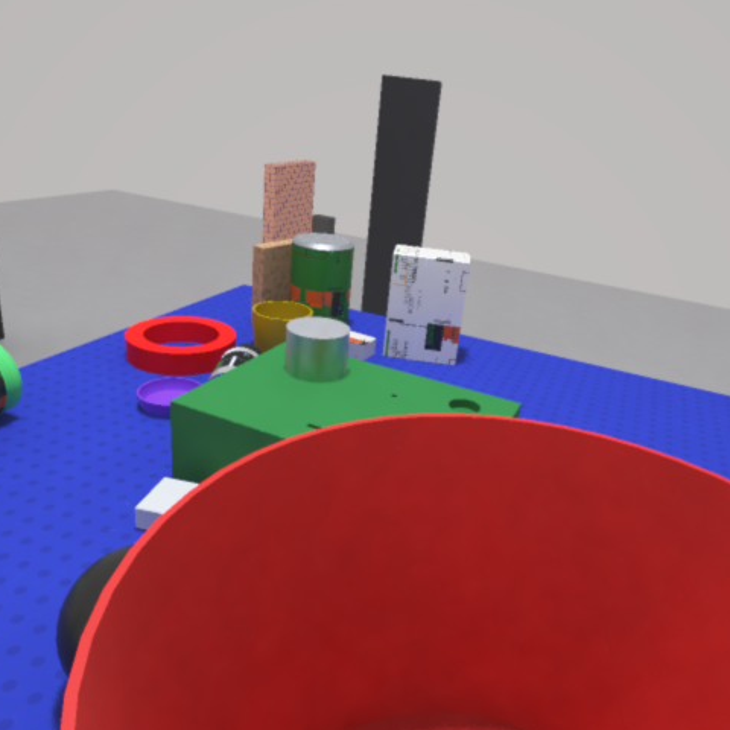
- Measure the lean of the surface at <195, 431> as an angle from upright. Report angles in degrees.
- About 0 deg.
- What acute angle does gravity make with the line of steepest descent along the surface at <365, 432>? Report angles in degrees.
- About 2 deg.
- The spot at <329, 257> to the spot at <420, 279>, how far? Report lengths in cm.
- About 11.5 centimeters.
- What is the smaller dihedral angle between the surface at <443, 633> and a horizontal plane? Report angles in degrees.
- About 81 deg.
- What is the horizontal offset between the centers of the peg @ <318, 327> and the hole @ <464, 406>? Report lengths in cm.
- About 12.7 centimeters.
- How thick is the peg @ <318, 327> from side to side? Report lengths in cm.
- About 5.1 centimeters.
